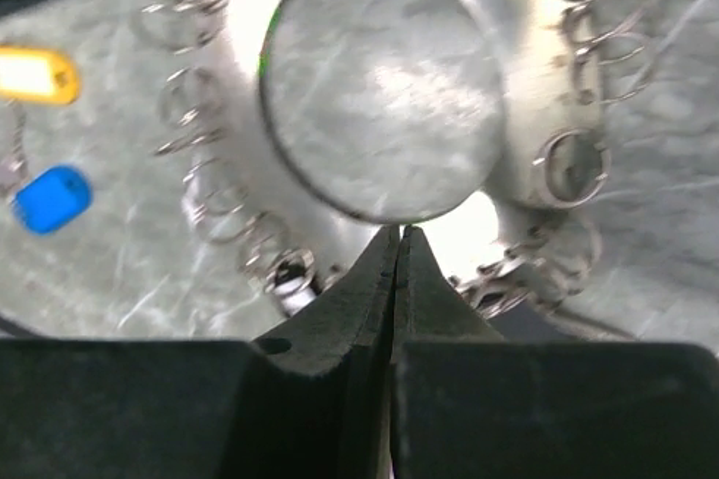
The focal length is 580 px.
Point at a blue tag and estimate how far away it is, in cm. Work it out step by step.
Position in the image: (53, 199)
Edge pixels: (37, 177), (67, 222)
Span in pixels = sqrt((67 - 37)**2 + (222 - 177)**2) = 54 px
True span ~ 2.3 cm
Depth = focal length * true span / span in pixels = 580 * 2.3 / 54 = 24.7 cm
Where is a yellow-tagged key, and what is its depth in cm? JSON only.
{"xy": [15, 72], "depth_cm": 23.1}
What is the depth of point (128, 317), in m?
0.267
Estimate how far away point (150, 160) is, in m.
0.228
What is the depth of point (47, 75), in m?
0.227
